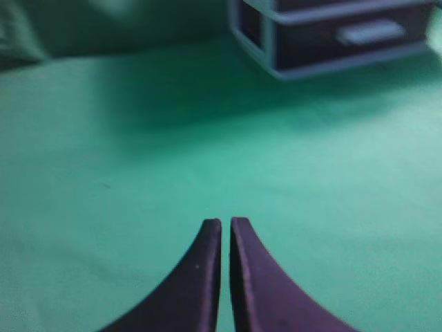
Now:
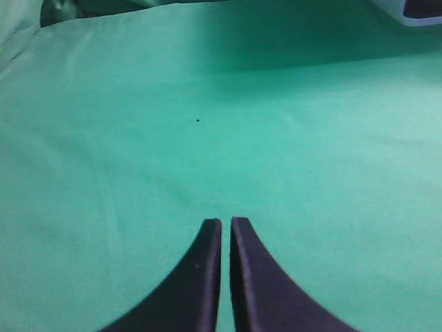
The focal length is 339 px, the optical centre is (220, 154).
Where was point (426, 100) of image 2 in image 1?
[296, 147]
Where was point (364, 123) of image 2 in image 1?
[252, 172]
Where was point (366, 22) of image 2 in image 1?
[246, 76]
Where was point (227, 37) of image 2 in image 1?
[126, 93]
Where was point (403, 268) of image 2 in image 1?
hidden
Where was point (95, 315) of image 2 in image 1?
out of view
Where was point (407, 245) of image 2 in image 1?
hidden
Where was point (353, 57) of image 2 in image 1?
[238, 110]
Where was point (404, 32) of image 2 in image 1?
[276, 85]
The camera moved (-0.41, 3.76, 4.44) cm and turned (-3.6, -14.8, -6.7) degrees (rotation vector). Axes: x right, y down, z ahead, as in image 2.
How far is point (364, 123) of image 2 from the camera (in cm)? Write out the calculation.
Same point in image 1: (252, 172)
Lens distortion: small
Corrected for the turn = (252, 172) rotated by (3.6, 14.8, 6.7) degrees = (343, 160)
Parallax in y = 160 - 123 = 37 px
Pixels from centre = 160 - 154 = 6 px
Depth = (focal length * move down - pixels from centre * move ahead) / parallax = (339 * 3.76 - 6 * 4.44) / 37 = (1274.64 - 26.64) / 37 = 1248 / 37 = 33.7 cm
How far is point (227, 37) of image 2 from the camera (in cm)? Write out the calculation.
Same point in image 1: (126, 93)
Lens distortion: small
Corrected for the turn = (126, 93) rotated by (3.6, 14.8, 6.7) degrees = (224, 68)
Parallax in y = 68 - 37 = 31 px
Pixels from centre = 68 - 154 = -86 px
Depth = (focal length * move down - pixels from centre * move ahead) / parallax = (339 * 3.76 - (-86) * 4.44) / 31 = (1274.64 - (-381.84)) / 31 = 1656.48 / 31 = 53.4 cm
